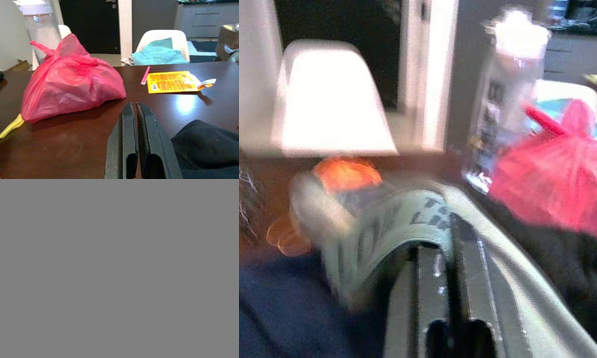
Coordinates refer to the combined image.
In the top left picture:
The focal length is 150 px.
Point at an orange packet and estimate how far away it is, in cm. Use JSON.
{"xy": [170, 81], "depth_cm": 41.2}
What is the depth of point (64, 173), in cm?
21.6
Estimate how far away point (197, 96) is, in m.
0.351
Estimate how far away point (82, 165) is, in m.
0.225
